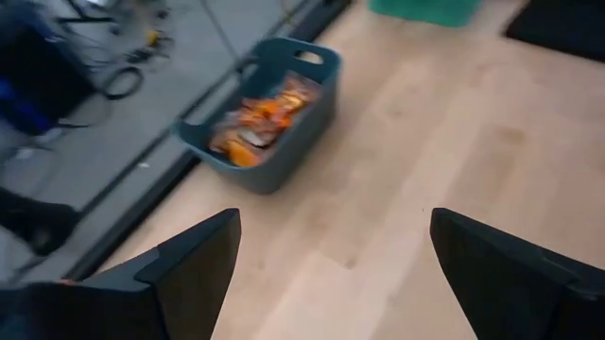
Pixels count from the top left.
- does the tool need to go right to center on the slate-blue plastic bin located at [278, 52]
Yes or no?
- No
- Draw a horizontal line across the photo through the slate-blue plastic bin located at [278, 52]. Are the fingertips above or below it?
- Below
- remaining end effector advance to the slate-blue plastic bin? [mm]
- 371 mm
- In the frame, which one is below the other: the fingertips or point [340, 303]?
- Point [340, 303]
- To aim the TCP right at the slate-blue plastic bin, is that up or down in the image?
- Up
